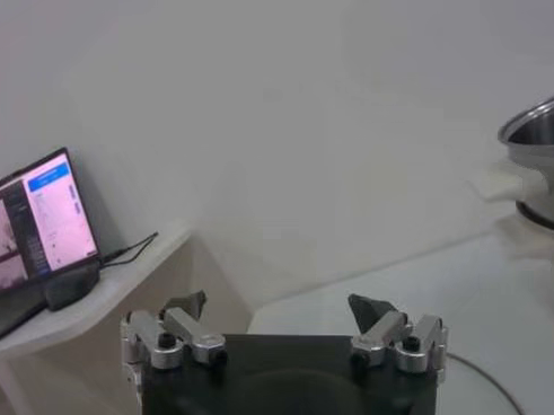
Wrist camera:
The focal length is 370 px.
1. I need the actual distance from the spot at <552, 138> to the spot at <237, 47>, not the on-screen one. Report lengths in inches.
From the spot at <552, 138> to the spot at <237, 47> it is 19.0 inches.
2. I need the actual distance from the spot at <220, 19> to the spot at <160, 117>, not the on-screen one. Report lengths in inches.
From the spot at <220, 19> to the spot at <160, 117> it is 8.2 inches.
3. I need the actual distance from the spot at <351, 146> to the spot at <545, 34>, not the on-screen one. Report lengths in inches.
From the spot at <351, 146> to the spot at <545, 34> it is 12.7 inches.
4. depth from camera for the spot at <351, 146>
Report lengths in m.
Along the camera's viewing axis, the spot at <351, 146> is 0.657 meters out.
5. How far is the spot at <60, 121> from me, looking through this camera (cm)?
Relative to the camera, the spot at <60, 121> sits at a depth of 74.5 centimeters.
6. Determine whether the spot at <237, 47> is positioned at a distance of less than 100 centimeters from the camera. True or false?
true
